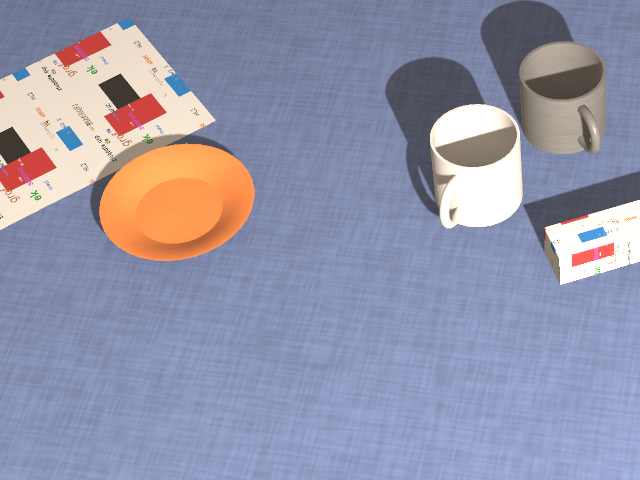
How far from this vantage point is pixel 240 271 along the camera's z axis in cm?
191.1

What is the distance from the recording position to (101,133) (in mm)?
2064

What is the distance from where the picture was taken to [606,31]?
2.08 metres

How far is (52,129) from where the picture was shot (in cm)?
207.7

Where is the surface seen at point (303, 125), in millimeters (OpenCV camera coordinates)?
(-18, -124, 2037)

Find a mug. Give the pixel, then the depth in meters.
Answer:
(560, 81), 2.005 meters

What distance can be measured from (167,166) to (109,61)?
198 mm

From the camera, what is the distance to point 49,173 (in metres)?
2.03

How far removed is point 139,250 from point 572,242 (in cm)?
44.0

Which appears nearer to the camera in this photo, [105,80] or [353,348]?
[353,348]

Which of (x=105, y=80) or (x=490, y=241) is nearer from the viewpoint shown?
(x=490, y=241)

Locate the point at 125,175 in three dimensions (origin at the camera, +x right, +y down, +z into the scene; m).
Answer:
(-0.206, -0.068, 1.995)

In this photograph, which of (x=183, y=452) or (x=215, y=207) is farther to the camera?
(x=215, y=207)

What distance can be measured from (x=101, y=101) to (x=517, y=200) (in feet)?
1.62

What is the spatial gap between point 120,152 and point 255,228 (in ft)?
0.64

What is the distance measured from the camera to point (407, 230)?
6.304ft

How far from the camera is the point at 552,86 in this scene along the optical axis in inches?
79.11

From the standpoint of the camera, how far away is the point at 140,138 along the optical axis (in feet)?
6.73
